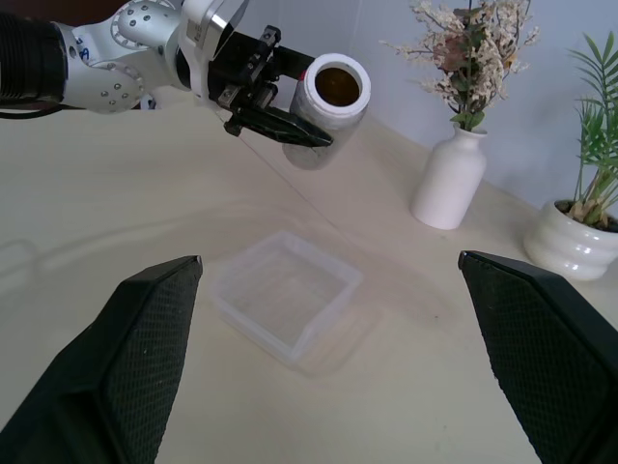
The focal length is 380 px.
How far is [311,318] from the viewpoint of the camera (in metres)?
0.366

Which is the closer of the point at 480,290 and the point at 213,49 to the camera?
the point at 480,290

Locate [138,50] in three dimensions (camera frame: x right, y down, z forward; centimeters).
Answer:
(-12.8, -13.7, 29.2)

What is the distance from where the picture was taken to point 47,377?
5.7 cm

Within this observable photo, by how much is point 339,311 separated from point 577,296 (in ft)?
1.049

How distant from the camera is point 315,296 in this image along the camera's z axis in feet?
1.280

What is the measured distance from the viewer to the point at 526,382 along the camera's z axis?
73 mm

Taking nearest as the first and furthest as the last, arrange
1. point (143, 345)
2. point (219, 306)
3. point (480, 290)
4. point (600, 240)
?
1. point (143, 345)
2. point (480, 290)
3. point (219, 306)
4. point (600, 240)

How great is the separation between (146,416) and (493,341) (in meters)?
0.074

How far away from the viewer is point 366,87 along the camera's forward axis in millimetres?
281

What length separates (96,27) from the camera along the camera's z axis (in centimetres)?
28.9

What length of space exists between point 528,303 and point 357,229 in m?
0.446

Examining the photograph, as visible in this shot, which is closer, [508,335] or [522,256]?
[508,335]

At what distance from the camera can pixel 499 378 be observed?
3.27 inches

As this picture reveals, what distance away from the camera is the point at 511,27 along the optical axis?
392 mm

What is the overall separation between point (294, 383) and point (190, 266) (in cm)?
24.3

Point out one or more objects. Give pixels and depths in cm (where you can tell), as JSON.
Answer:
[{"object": "clear box", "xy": [285, 298]}, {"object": "white vase", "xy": [446, 182], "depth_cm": 53.4}]

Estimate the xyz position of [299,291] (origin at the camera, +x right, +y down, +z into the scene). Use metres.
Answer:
(-0.005, 0.065, 0.393)
